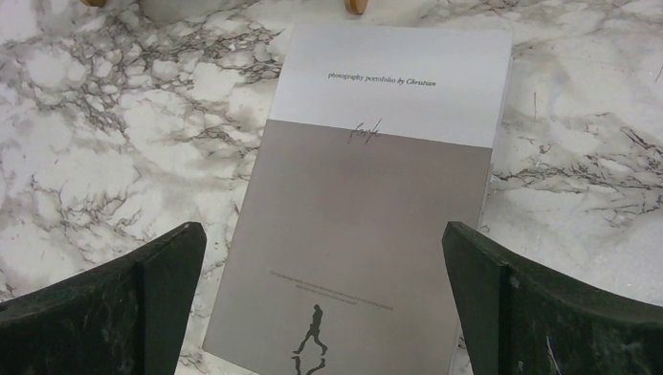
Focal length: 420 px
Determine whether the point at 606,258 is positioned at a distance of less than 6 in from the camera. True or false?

false

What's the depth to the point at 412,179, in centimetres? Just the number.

28.0

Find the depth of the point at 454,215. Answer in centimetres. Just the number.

26.5

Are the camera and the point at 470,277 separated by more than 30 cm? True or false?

false

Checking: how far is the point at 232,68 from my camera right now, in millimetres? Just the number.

410

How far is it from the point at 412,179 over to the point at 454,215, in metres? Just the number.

0.037

